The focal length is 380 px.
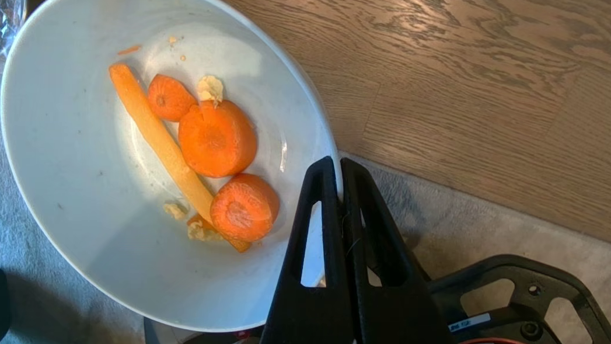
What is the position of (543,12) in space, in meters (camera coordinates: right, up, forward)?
(0.384, 0.257, 0.606)

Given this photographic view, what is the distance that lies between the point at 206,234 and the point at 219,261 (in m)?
0.014

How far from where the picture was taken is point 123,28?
0.424 ft

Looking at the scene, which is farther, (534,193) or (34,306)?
(34,306)

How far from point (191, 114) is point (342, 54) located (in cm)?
57.2

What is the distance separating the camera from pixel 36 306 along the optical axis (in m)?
0.991

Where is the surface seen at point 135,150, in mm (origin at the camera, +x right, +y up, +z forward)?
(-73, 9, 162)

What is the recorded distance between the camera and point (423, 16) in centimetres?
63.5

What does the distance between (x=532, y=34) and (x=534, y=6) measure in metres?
0.043

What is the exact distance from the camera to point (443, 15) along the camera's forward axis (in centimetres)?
63.0

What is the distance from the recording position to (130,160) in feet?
0.533

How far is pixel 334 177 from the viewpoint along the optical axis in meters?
0.115

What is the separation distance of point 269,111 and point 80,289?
1.029 metres

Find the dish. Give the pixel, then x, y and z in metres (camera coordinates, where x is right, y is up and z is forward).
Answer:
[79,205], at (-0.089, -0.013, 0.147)

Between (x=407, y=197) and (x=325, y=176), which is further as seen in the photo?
(x=407, y=197)

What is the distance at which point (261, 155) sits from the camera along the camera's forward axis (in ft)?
0.496

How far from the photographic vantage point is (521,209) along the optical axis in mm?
712

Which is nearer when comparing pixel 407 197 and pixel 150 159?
pixel 150 159
